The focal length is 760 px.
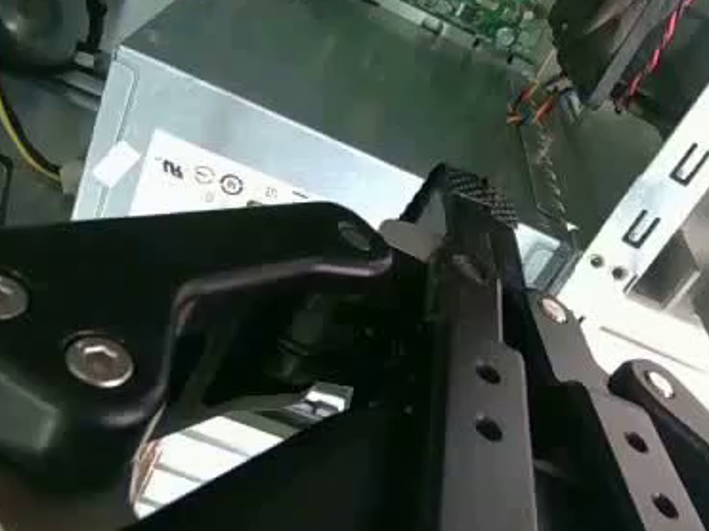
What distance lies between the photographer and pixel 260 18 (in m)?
0.262

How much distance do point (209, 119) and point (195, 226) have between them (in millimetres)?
120

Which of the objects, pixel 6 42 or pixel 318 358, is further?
pixel 6 42

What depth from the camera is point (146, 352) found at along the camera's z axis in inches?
3.01

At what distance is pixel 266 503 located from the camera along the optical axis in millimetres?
73

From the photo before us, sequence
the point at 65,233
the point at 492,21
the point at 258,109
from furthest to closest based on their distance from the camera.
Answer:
the point at 492,21
the point at 258,109
the point at 65,233

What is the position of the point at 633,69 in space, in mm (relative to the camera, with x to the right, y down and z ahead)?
(72, -51, 190)

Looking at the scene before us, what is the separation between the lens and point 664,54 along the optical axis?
18.7 centimetres

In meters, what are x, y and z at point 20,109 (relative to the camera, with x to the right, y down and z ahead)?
(-0.144, -0.068, 0.338)

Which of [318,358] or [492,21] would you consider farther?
[492,21]

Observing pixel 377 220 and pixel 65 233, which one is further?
pixel 377 220

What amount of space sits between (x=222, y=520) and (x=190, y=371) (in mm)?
29

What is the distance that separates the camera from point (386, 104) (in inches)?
9.82

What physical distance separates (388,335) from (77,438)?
0.054m

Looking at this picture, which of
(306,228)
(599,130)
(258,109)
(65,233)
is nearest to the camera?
(65,233)

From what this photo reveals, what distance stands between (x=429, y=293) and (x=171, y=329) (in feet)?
0.140

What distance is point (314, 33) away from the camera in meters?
0.273

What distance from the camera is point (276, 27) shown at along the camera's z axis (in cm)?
26.1

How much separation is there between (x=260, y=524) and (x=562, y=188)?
0.200 metres

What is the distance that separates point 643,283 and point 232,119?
24.3 centimetres

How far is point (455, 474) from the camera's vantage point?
0.242 ft

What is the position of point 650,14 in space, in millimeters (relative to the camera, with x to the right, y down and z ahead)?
(73, -62, 181)

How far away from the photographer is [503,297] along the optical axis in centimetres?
12.5
